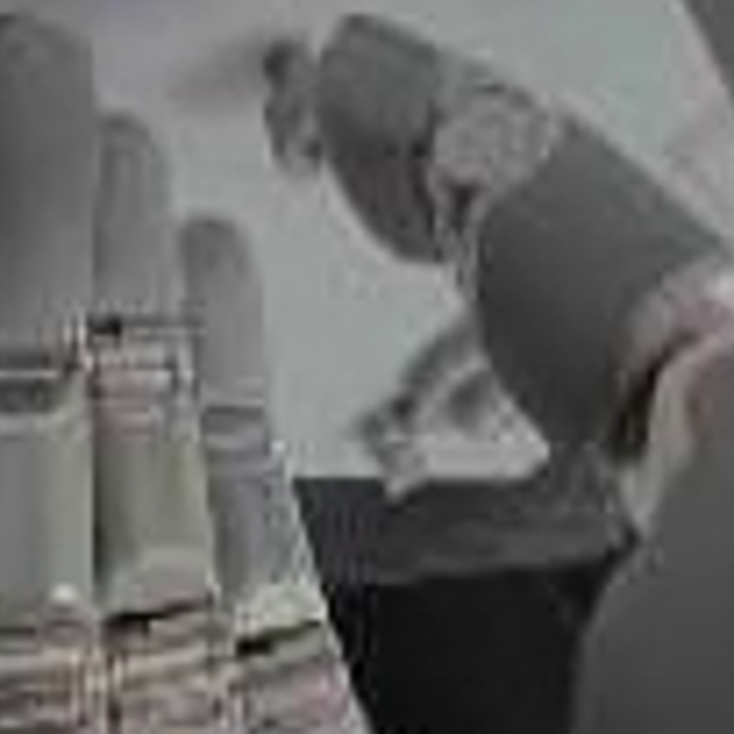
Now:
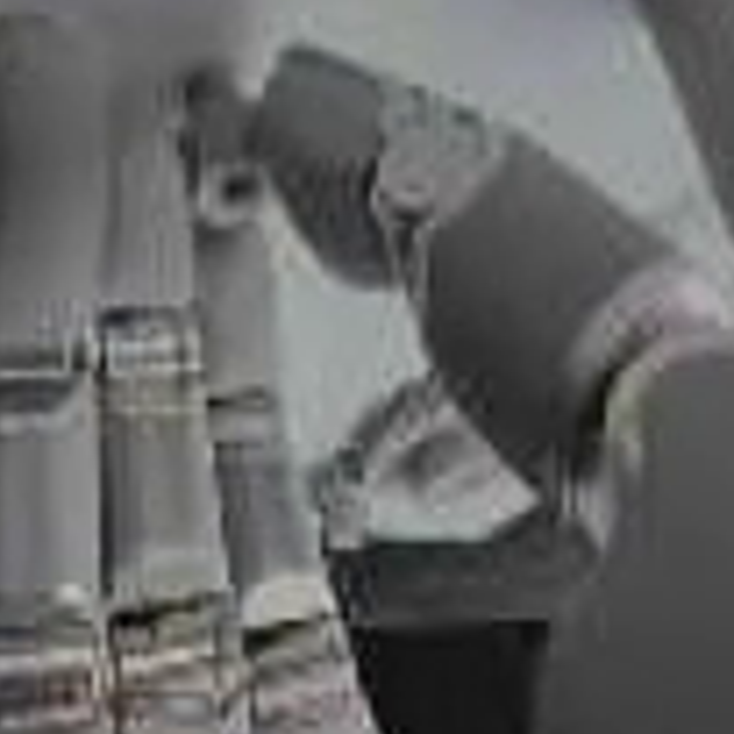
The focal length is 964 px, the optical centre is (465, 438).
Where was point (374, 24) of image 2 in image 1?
out of view
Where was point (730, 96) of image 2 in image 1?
out of view
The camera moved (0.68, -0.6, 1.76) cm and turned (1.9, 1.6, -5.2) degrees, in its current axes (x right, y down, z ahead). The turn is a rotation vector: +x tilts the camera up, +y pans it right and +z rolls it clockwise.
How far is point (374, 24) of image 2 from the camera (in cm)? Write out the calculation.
In image 1: out of view, so can't triangulate
Depth by eye ~ 12.8 cm
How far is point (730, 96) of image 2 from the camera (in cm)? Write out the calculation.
In image 1: out of view, so can't triangulate
Depth by eye ~ 12.5 cm
